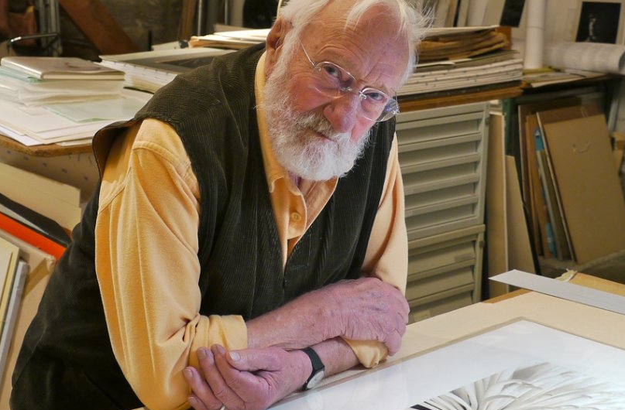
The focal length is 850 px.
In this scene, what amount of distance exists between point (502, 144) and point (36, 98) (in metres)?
1.56

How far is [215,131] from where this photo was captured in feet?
4.42

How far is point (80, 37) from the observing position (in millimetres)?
4939

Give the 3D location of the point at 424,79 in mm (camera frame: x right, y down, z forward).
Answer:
(344, -388, 2652)

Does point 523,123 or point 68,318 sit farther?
point 523,123

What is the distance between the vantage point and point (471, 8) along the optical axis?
530cm

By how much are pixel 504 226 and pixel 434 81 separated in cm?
65

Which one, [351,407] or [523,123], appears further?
[523,123]

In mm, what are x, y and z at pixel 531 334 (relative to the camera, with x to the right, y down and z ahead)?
(433, 257, 1691)

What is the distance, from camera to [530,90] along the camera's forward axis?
434 centimetres

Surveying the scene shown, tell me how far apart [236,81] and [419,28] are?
32cm

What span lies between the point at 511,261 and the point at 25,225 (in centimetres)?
172

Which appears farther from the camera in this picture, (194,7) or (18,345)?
(194,7)

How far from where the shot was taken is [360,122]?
1402 mm

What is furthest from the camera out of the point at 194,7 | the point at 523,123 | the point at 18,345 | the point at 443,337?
the point at 194,7

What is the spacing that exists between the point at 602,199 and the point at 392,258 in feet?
10.8

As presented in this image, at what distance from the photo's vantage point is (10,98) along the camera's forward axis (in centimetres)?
240

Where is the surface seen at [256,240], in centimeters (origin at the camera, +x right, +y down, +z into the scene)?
(-9, 6, 140)

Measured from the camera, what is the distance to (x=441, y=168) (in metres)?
2.88

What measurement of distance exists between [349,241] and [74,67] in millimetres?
1222

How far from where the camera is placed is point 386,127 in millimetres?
1626

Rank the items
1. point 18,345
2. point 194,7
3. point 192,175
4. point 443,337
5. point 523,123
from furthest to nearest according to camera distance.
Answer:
point 194,7, point 523,123, point 18,345, point 443,337, point 192,175

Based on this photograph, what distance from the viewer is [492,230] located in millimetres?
3080
